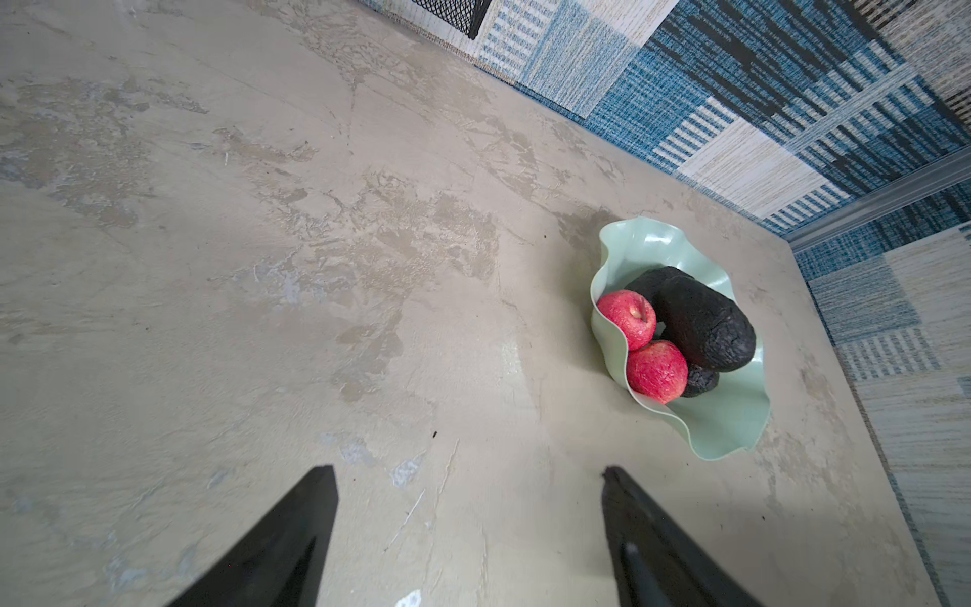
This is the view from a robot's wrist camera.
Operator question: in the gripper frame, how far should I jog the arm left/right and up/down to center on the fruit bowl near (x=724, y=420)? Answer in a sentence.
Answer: Move 251 millimetres right and 162 millimetres down.
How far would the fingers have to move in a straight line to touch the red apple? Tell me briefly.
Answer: 265 millimetres away.
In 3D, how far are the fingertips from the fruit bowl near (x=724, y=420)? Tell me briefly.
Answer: 348 millimetres in a straight line.
